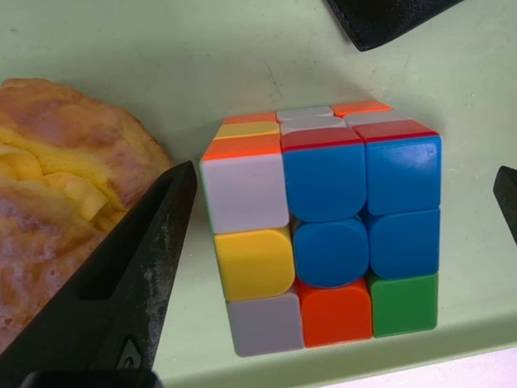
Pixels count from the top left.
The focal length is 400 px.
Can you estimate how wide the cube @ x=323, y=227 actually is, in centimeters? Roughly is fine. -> 2 centimeters
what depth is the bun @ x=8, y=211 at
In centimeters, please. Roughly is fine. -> Close to 9 centimeters.
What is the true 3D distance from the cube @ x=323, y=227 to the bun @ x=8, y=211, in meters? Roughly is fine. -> That's roughly 0.07 meters.
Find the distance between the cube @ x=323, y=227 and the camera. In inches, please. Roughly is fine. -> The depth is 4 inches.
